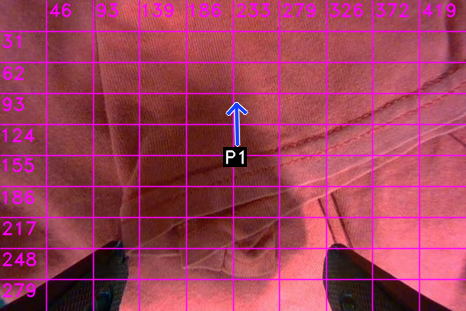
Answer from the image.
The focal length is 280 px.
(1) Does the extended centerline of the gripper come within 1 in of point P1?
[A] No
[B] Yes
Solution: [A]
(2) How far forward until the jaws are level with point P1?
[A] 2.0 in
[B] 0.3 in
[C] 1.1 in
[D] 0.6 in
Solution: [C]
